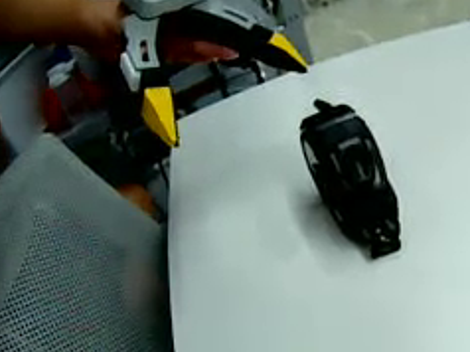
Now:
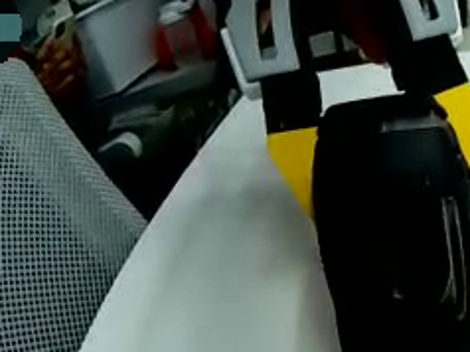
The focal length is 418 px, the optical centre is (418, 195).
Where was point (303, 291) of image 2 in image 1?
[296, 221]
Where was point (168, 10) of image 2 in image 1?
[55, 73]
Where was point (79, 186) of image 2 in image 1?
[114, 215]
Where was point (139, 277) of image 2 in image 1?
[186, 254]
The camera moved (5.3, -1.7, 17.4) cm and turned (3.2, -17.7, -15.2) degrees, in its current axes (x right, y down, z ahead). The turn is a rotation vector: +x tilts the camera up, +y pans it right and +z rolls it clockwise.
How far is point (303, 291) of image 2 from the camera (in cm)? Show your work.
Same point in image 1: (296, 221)
Lens distortion: too large to triangulate
Depth by eye ≈ 18.6 cm
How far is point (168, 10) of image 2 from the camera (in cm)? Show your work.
Same point in image 1: (55, 73)
Lens distortion: too large to triangulate
Depth by eye ≈ 84.1 cm
